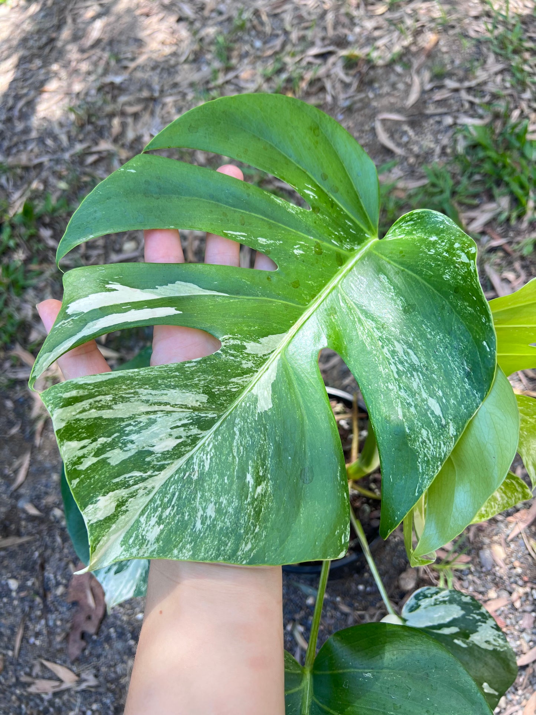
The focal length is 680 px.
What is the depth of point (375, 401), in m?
0.274
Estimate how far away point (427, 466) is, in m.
0.258
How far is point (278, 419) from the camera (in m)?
0.273
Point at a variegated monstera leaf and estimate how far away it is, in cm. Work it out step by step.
Location: (271, 334)
Edges: (149, 556), (364, 155)
Apparent span = sqrt((364 - 149)^2 + (556 - 155)^2) = 455 px
Physical span ≈ 18.5 cm
Depth = focal length * physical span / apparent span = 680 * 18.5 / 455 = 27.6 cm
